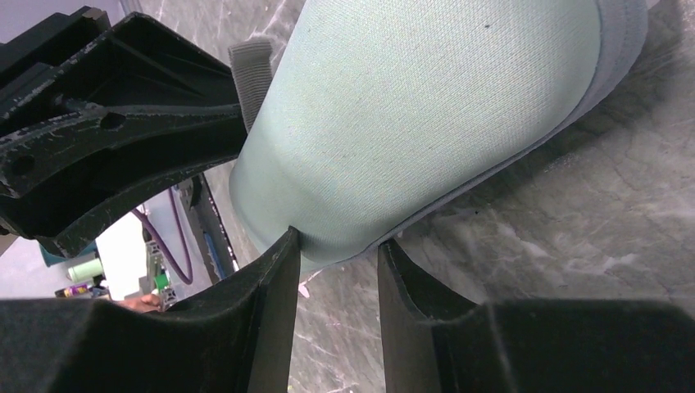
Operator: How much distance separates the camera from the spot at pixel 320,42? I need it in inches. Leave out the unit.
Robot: 3.7
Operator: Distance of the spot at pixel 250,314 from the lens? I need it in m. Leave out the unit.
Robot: 0.075
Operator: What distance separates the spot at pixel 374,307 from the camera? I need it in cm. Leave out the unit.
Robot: 20.2
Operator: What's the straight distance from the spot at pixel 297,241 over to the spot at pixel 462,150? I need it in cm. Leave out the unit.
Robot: 7.8
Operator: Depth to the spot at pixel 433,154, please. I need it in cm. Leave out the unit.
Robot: 8.9
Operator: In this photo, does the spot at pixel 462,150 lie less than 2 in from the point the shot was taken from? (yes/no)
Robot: No.
